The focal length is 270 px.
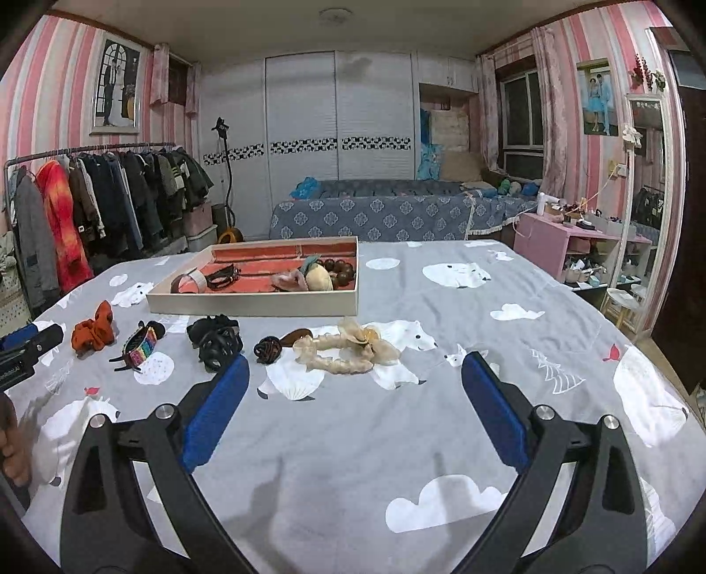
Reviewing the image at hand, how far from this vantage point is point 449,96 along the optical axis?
3082 mm

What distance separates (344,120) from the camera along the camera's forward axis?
10.106 ft

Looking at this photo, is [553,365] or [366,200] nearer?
[553,365]

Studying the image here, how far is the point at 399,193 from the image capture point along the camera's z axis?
9.651 feet

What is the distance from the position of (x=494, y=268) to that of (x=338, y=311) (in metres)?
0.292

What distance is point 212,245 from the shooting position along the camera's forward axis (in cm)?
55.0

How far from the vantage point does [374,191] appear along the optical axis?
3013 mm

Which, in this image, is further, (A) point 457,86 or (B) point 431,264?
(A) point 457,86

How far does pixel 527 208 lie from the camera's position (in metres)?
1.625

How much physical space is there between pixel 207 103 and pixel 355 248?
3.818 m

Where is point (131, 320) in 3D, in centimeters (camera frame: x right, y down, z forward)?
(-35.1, 6.3, 32.5)

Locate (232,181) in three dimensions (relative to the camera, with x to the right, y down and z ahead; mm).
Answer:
(-1626, -1359, 3281)

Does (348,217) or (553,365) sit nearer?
(553,365)

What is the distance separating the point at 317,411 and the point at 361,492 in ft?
0.265

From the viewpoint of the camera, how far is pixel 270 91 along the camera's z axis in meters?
2.823

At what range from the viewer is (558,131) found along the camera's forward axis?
5.154 ft

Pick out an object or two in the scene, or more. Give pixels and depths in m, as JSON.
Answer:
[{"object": "cream scrunchie", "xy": [348, 349], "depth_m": 0.269}]

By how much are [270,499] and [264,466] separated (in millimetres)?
28
